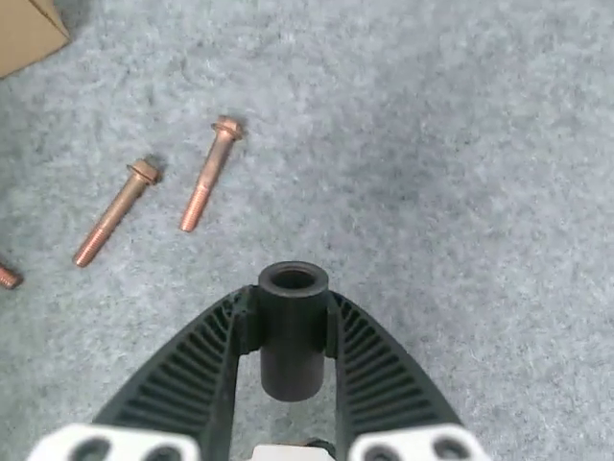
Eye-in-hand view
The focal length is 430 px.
Query: Measure how far point column 335, row 20 and point column 270, row 128 are from each other. (in centimeters)
Result: Looks like 8.7 centimeters.
Query: Find the depth of point column 335, row 20. (in centimeters)
Result: 29.3 centimeters from the camera.
Query: Point column 160, row 339 is how far from point column 506, row 301, in centimeters?
Result: About 21.7 centimeters apart.
